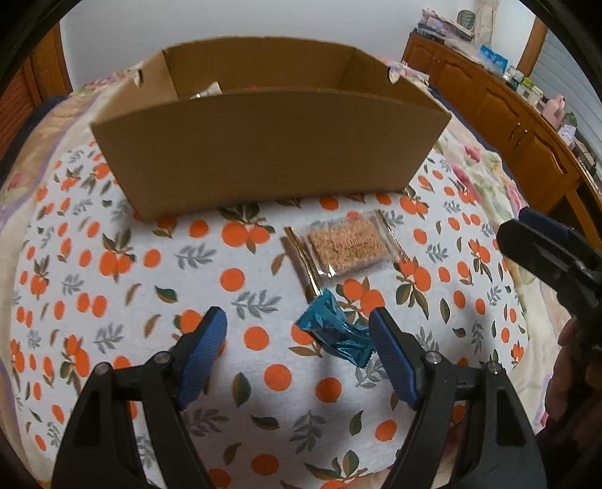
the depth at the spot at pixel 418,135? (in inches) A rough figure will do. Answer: 7 inches.
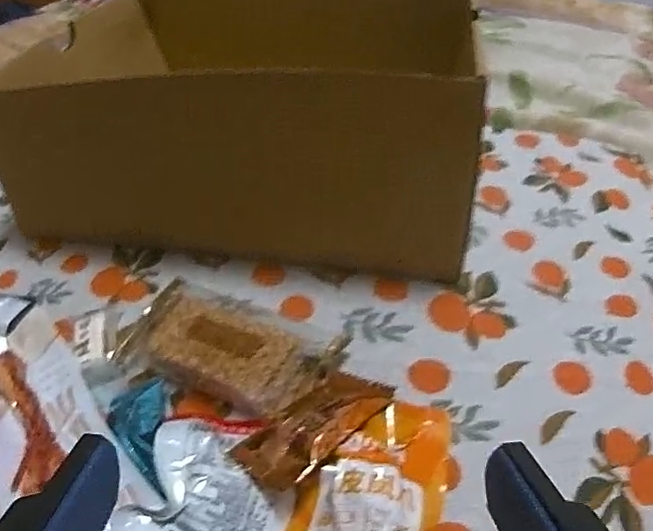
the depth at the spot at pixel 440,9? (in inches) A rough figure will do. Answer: 16 inches.
